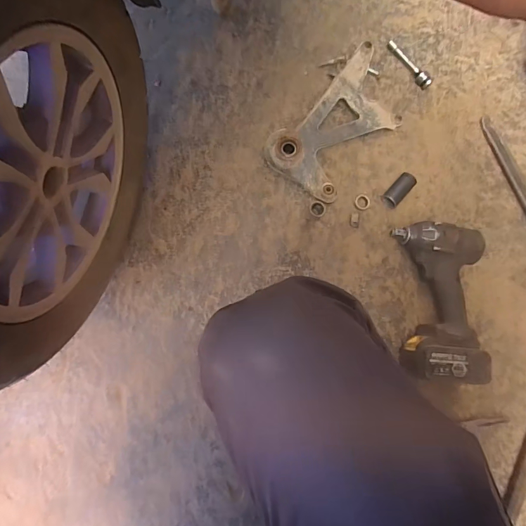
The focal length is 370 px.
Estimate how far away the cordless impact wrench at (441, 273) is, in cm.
59.4
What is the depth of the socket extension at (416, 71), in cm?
66.6
